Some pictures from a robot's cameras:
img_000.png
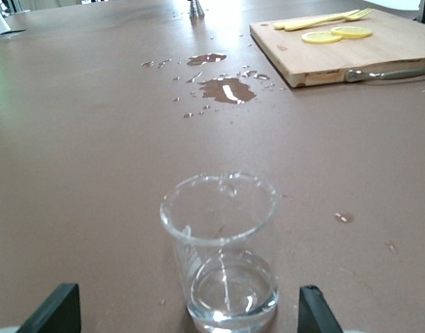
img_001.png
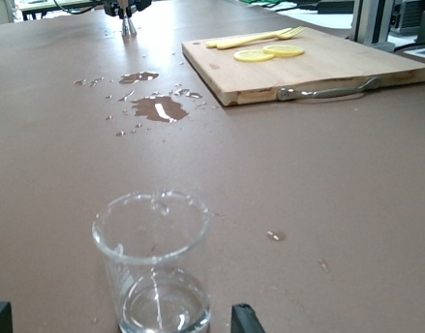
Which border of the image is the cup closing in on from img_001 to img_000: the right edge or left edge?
right edge
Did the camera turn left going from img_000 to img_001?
no
